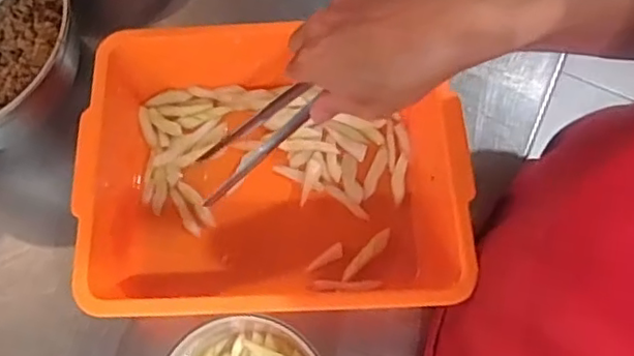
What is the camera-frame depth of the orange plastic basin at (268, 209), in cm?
53.2
